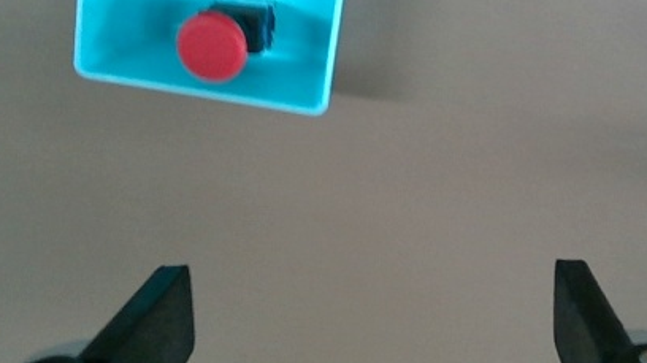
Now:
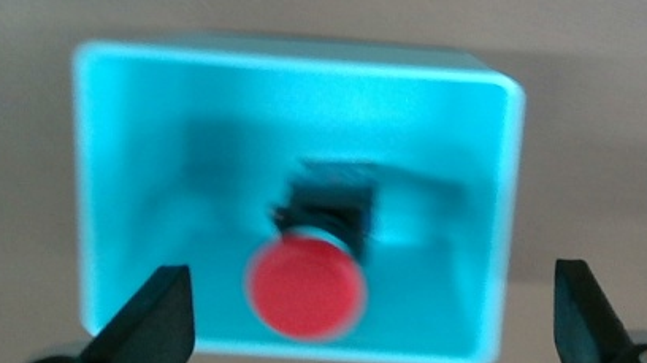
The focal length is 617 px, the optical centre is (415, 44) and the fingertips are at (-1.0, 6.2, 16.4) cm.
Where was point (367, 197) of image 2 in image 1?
[262, 12]
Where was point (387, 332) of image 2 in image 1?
[264, 93]
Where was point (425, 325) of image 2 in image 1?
[288, 93]
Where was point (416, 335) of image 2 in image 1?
[281, 96]
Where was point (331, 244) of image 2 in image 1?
[231, 22]
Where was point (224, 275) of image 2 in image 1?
[166, 53]
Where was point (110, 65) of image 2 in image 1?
out of view
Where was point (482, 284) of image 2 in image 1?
[325, 66]
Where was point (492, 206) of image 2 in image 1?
[332, 16]
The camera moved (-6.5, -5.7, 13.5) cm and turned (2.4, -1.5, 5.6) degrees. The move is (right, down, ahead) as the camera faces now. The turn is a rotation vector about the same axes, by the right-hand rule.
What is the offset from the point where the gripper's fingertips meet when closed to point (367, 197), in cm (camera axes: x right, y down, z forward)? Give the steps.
Same point in image 1: (262, 12)
Lens distortion: small
Without the rotation = (262, 12) rotated by (-2.4, 1.5, -5.6) degrees = (278, 52)
Disparity in y = 52 - 197 = -145 px
Pixels from centre = 52 - 44 = 8 px
Depth = (focal length * move down - pixels from centre * move ahead) / disparity = (617 * (-5.7) - 8 * 13.5) / (-145) = (-3516.9 - 108) / (-145) = -3624.9 / (-145) = 25.0 cm
Right of the camera = (x - centre x) * depth / focal length = (367 - 415) * 25.0 / 617 = -1.9 cm
Down from the camera = (y - centre y) * depth / focal length = (197 - 44) * 25.0 / 617 = 6.2 cm
Offset = (right, down, depth) - fingertips = (-1.9, 6.2, 25.0) - (-1.0, 6.2, 16.4) = (-0.9, 0.0, 8.6) cm
Between the fingers? no
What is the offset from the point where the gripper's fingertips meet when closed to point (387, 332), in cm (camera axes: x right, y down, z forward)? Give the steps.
Same point in image 1: (264, 93)
Lens distortion: small
Without the rotation = (264, 93) rotated by (-2.4, 1.5, -5.6) degrees = (287, 132)
Disparity in y = 132 - 332 = -200 px
Pixels from centre = 132 - 44 = 88 px
Depth = (focal length * move down - pixels from centre * move ahead) / disparity = (617 * (-5.7) - 88 * 13.5) / (-200) = (-3516.9 - 1188) / (-200) = -4704.9 / (-200) = 23.5 cm
Right of the camera = (x - centre x) * depth / focal length = (387 - 415) * 23.5 / 617 = -1.1 cm
Down from the camera = (y - centre y) * depth / focal length = (332 - 44) * 23.5 / 617 = 11.0 cm
Offset = (right, down, depth) - fingertips = (-1.1, 11.0, 23.5) - (-1.0, 6.2, 16.4) = (-0.1, 4.8, 7.1) cm
Between the fingers? no
